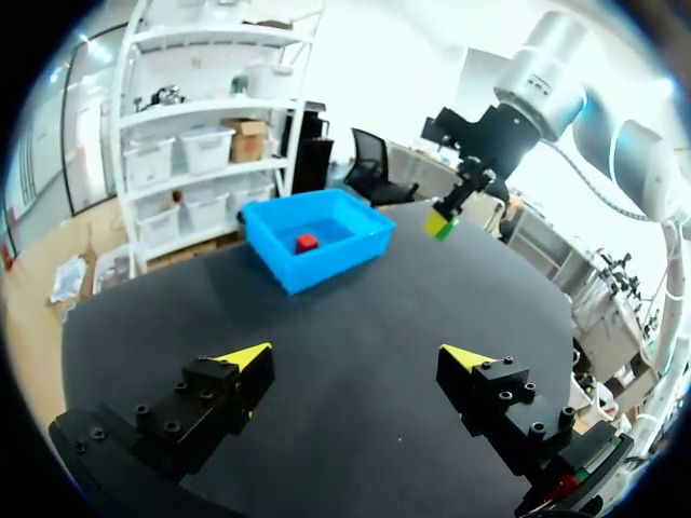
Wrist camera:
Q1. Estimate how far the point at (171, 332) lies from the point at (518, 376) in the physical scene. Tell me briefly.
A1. Looks like 0.336 metres.

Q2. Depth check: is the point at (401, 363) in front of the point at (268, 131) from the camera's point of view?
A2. Yes.

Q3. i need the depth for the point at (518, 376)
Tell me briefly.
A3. Around 0.061 metres.

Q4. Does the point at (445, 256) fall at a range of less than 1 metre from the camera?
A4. Yes.

